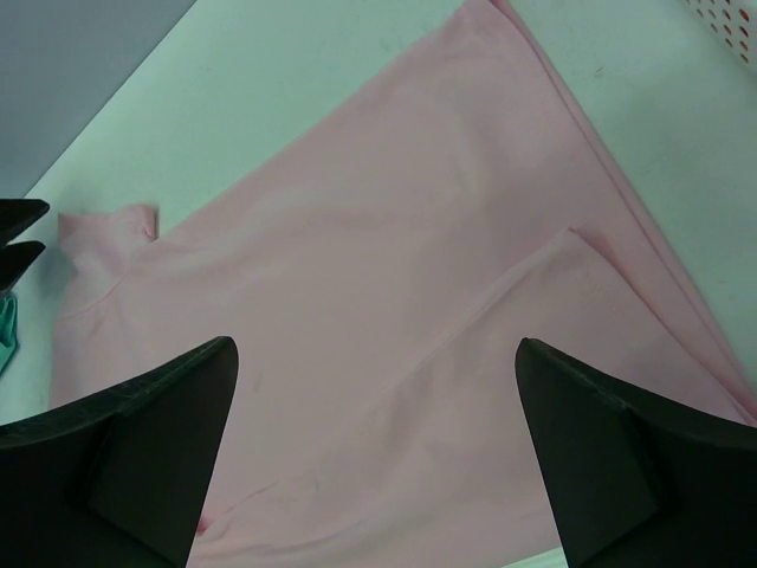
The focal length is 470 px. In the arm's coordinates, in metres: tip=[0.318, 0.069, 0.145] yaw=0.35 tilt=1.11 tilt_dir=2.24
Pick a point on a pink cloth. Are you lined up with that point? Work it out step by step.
Pink cloth: at (376, 269)
Going straight down, the gripper lands at: (502, 346)
Gap right in the image: about -0.084 m
Gap up in the image: about 0.053 m
Image right, in the arm's axes = (cos(yaw), sin(yaw)) = (cos(0.35), sin(0.35)) = (0.939, 0.343)
Image up, in the arm's axes = (-sin(yaw), cos(yaw)) = (-0.343, 0.939)
Move = gap right * image right + gap up * image up = -0.084 * (0.939, 0.343) + 0.053 * (-0.343, 0.939) = (-0.097, 0.021) m
Goal = tip + move = (0.318, 0.069) + (-0.097, 0.021) = (0.221, 0.090) m
Distance to move = sqrt((-0.097)^2 + 0.021^2) = 0.099 m
Lined up (within 0.02 m)? 0.099 >= 0.02, so no
